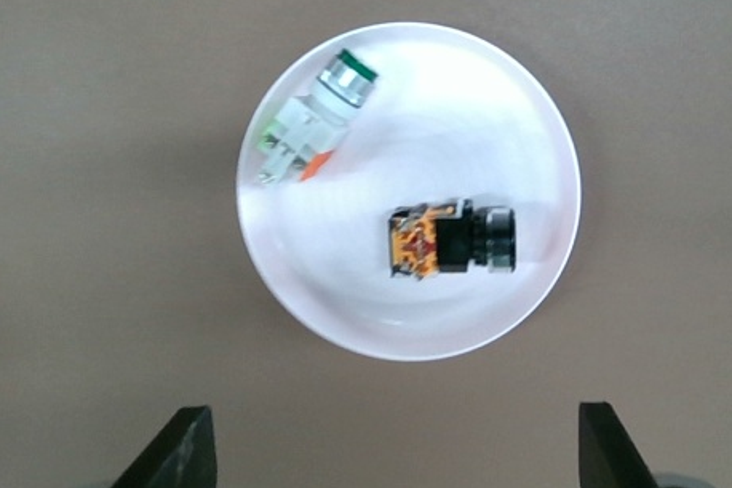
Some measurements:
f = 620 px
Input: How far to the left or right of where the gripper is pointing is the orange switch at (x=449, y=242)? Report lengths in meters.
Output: 0.019 m right to line up with the orange switch at (x=449, y=242).
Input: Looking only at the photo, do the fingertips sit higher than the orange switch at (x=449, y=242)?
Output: No.
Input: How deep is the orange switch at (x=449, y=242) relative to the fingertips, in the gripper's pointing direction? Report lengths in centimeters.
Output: Something like 16.4 cm.
